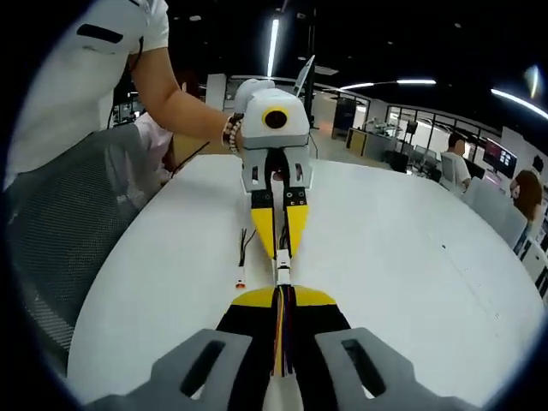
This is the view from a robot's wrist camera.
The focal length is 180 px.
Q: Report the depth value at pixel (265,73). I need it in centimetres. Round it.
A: 470 centimetres.
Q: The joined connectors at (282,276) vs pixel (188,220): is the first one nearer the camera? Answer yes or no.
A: Yes.
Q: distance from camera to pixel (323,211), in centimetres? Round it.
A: 32 centimetres.
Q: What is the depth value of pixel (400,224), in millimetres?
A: 310 millimetres.
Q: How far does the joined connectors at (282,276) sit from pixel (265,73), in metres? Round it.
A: 6.43 metres.
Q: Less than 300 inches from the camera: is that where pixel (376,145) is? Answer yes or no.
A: Yes.
